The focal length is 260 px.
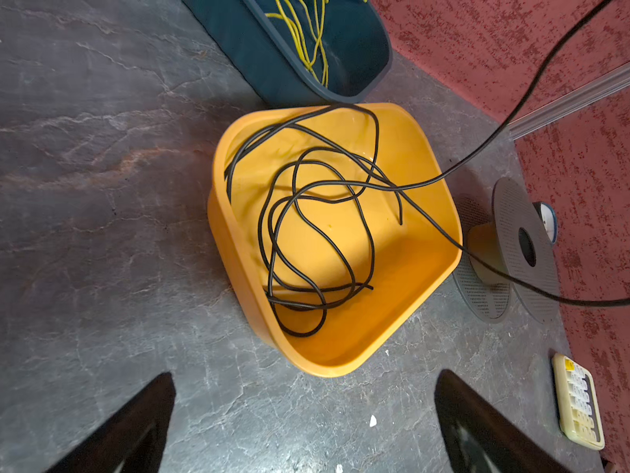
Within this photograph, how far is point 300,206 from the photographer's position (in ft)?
0.816

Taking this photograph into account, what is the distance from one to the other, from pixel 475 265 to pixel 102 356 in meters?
0.450

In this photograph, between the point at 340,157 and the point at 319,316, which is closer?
the point at 319,316

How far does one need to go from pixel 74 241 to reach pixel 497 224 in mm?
420

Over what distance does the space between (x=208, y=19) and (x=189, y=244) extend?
184 millimetres

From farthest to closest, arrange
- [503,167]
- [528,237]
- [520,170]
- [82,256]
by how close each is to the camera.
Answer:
[520,170]
[503,167]
[528,237]
[82,256]

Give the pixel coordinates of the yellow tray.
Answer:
(217, 238)

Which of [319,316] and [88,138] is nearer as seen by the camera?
[88,138]

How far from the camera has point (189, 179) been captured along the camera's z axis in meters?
0.198

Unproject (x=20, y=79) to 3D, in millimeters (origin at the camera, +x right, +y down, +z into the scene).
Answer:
(-178, -89, 153)

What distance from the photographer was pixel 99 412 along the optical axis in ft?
0.465

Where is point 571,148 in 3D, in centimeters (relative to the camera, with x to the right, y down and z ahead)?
(61.2, -19.7, 65.9)

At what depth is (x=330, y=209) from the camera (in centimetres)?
27.0

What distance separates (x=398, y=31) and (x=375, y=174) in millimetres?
311

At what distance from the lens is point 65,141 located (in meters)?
0.159

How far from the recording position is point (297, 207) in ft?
0.796

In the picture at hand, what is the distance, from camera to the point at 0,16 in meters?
0.154

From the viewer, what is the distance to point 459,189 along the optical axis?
1.505 ft
